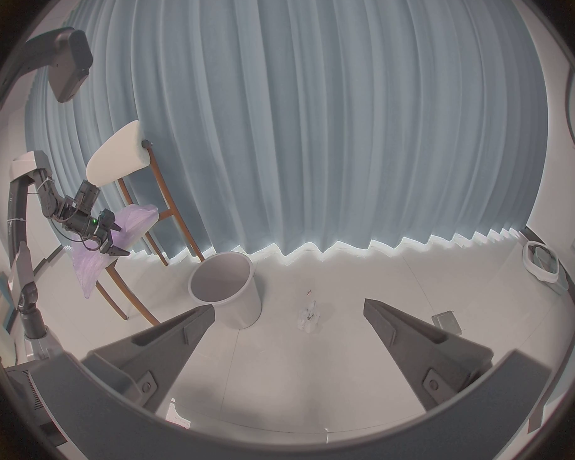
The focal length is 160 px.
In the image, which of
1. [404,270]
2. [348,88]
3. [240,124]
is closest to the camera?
[348,88]

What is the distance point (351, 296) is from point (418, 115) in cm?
80.2

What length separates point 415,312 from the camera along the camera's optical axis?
51.9 centimetres

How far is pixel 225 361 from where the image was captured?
1.491ft

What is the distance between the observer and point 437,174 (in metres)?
0.572

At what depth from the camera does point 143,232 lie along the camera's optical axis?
46.5cm

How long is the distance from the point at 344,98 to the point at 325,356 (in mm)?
914

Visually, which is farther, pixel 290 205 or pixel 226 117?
pixel 290 205

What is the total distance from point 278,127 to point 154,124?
0.576 meters

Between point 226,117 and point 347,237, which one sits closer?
point 226,117

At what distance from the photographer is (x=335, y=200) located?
739 millimetres

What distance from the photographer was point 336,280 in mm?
724

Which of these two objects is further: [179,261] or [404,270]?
[179,261]

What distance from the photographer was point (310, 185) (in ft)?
2.394

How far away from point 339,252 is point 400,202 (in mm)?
412

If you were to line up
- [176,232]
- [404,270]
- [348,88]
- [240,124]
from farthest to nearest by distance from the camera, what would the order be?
[176,232] > [404,270] > [240,124] > [348,88]

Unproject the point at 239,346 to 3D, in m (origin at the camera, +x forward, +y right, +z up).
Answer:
(0.504, -0.176, -0.425)

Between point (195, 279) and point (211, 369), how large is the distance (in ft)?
1.079

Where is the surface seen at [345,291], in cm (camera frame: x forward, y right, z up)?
(66.7, 25.5, -27.1)

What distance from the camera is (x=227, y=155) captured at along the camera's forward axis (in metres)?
0.597

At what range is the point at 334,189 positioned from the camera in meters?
0.699

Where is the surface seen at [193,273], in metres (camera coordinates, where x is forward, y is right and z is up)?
(0.522, -0.333, -0.153)

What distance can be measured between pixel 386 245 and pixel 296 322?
0.683 m
